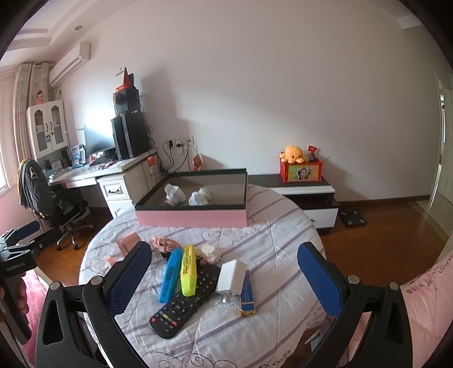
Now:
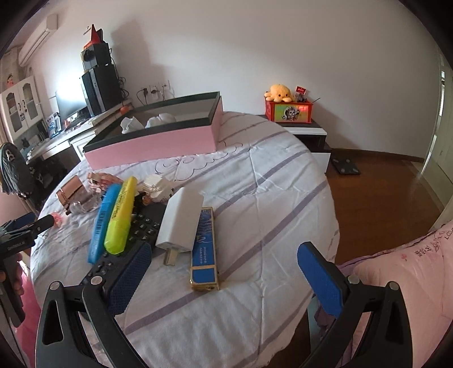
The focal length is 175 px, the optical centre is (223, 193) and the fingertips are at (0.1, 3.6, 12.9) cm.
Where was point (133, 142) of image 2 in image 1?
[182, 213]
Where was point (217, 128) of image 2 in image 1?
[247, 207]
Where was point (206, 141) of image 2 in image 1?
[240, 219]
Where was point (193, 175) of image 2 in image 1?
[232, 245]
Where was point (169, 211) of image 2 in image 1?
[225, 272]
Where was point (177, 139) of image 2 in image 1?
[219, 216]
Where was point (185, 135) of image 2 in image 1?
[225, 214]
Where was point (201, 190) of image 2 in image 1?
[241, 258]
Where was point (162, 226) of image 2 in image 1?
[220, 280]
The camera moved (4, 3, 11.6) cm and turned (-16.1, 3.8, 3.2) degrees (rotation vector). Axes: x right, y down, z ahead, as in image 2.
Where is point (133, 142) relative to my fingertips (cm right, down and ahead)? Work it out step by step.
Same point in image 1: (182, 213)
Lens distortion: too large to triangulate
Estimated depth: about 26.1 cm
Right of the camera: about -15.4 cm
Down from the camera: about -8.8 cm
Offset = (right, down, depth) - fingertips = (-15.4, -8.8, 26.1) - (0.1, 3.6, 12.9) = (-15.5, -12.4, 13.2) cm
If I closed now, would that point be between the fingertips? no
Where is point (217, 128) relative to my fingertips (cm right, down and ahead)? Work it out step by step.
Same point in image 1: (247, 207)
Lens distortion: too large to triangulate
Estimated depth: about 30.4 cm
Right of the camera: about -1.0 cm
Down from the camera: about -11.9 cm
Offset = (right, down, depth) - fingertips = (-1.0, -11.9, 30.4) - (0.1, 3.6, 12.9) = (-1.1, -15.5, 17.5) cm
If I closed now, would that point be between the fingertips? no
